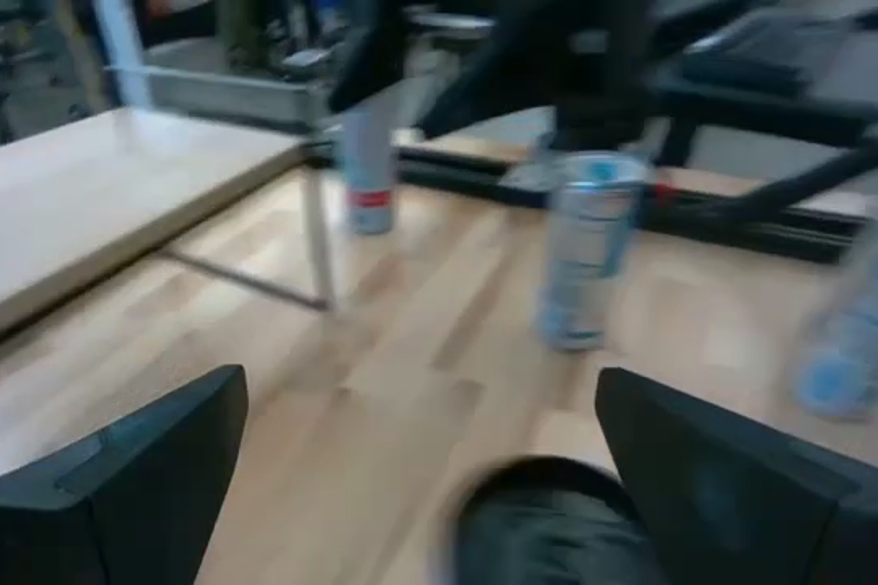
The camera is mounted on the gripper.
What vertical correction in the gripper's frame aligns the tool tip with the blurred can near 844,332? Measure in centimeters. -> Move 7 cm down.
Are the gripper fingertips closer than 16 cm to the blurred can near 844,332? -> no
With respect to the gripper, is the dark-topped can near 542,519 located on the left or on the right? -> From what I can see, right.
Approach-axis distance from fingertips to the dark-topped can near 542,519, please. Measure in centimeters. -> The dark-topped can near 542,519 is 13 cm ahead.
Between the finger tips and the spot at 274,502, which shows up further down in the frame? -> In the frame, the spot at 274,502 appears further down.
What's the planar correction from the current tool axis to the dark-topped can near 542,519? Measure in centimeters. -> Go 8 cm right and 15 cm down.
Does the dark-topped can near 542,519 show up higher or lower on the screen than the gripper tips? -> The dark-topped can near 542,519 is lower in the frame.
